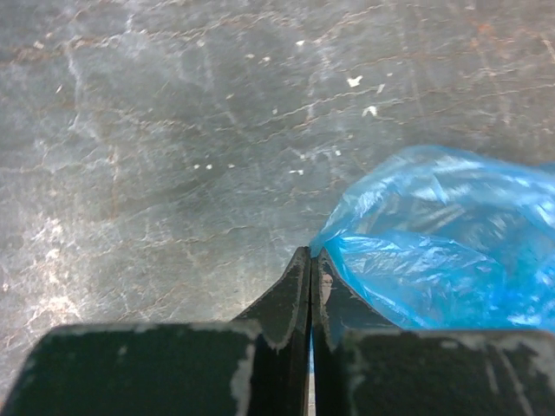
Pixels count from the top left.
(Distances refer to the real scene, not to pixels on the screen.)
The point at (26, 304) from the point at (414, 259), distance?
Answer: 10.2 in.
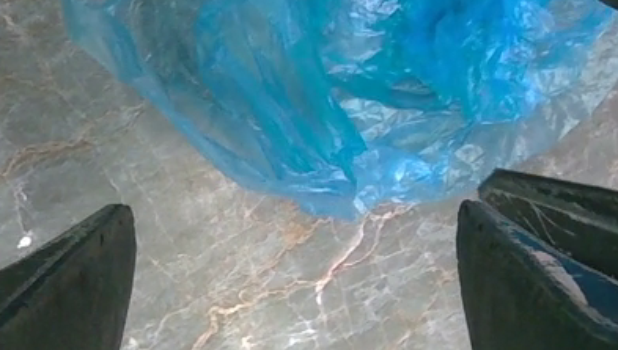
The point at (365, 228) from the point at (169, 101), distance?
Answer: 4.3 in.
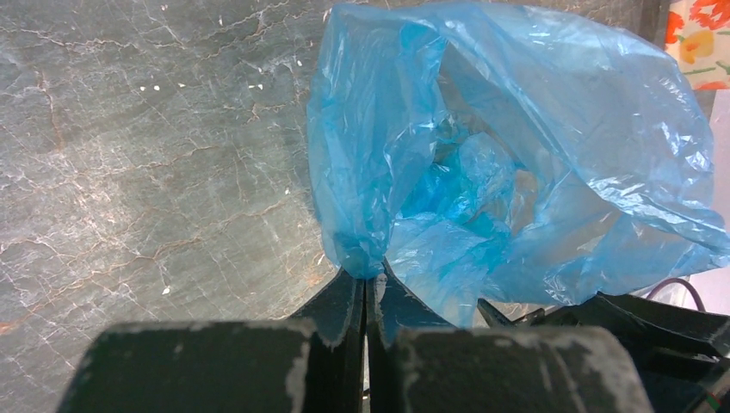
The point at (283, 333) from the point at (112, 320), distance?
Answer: 10.7 in.
